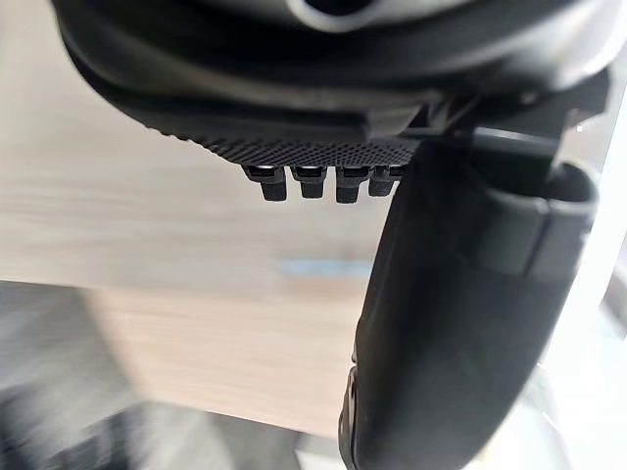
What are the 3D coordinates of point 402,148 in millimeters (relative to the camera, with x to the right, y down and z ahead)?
(17, -23, 67)

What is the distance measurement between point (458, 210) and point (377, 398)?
4.3cm

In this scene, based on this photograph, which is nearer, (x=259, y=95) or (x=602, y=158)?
(x=259, y=95)

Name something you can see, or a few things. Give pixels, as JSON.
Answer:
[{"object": "door", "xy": [147, 196]}]

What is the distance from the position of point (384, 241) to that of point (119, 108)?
0.201 feet

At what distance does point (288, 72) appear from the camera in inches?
1.72

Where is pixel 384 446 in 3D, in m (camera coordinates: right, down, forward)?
(0.013, 0.045, 0.067)

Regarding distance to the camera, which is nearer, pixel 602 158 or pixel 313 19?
pixel 313 19

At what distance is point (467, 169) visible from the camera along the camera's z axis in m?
0.044

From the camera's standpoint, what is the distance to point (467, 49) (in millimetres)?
40

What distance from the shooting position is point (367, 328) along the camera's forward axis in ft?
0.214

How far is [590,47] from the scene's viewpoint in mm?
40

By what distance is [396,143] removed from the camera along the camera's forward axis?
0.061 metres

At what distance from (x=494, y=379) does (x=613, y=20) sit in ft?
0.188

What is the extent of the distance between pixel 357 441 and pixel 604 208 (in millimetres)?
334

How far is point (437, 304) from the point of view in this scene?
0.050m

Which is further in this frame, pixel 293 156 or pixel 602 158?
pixel 602 158

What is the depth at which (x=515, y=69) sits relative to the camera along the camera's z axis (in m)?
0.041
